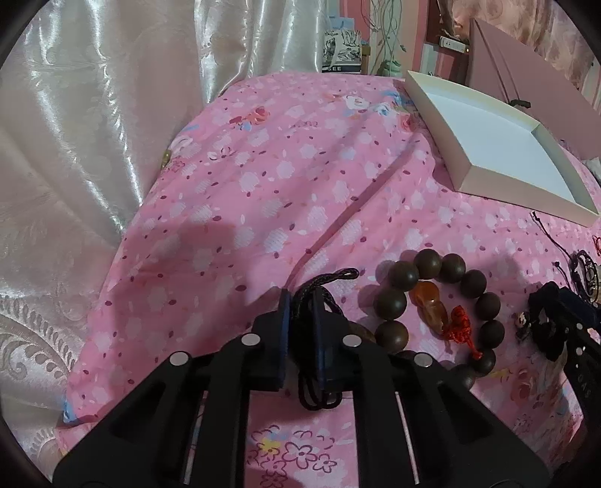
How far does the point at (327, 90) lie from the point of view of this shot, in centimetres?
27.3
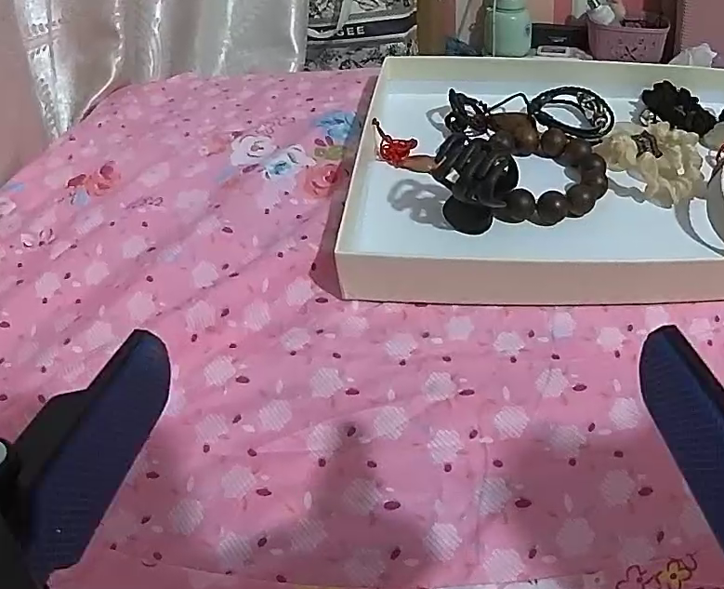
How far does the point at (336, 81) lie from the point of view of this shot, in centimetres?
48.5
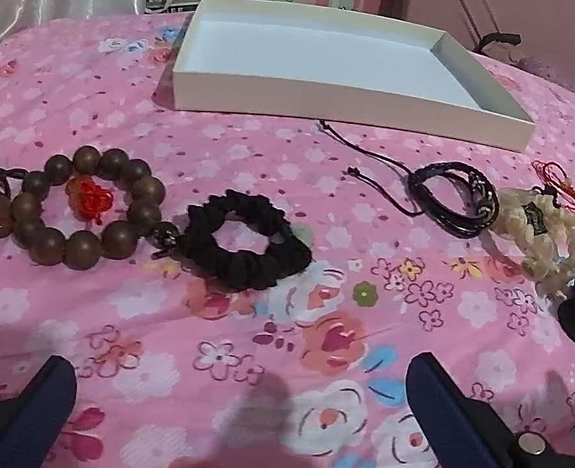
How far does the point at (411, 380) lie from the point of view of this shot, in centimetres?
11.1
